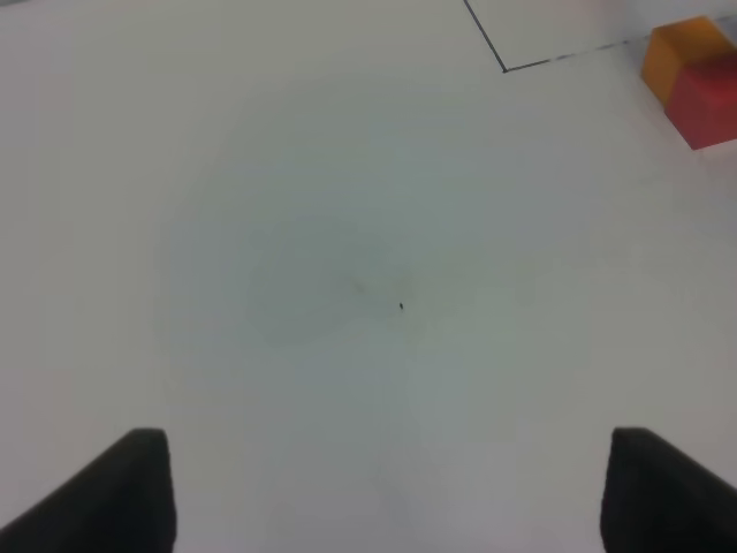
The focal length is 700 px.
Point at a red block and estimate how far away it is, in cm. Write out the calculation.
Location: (703, 106)
Edges: (701, 62), (701, 148)
Apparent size = 148 − 62 = 86 px
Real size ≈ 5.6 cm
Distance = focal length × real size / apparent size = 700 × 5.6 / 86 = 45.6 cm
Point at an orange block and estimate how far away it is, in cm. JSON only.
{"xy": [689, 40], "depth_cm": 48.1}
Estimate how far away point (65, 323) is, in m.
0.417
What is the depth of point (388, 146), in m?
0.491
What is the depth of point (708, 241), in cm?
42.2
